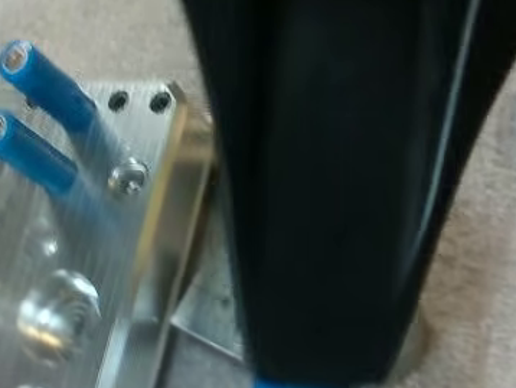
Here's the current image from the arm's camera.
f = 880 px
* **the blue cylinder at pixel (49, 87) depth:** 14.5 inches.
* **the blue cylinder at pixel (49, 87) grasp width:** 0.7 inches.
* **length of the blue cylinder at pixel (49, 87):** 2.0 inches.
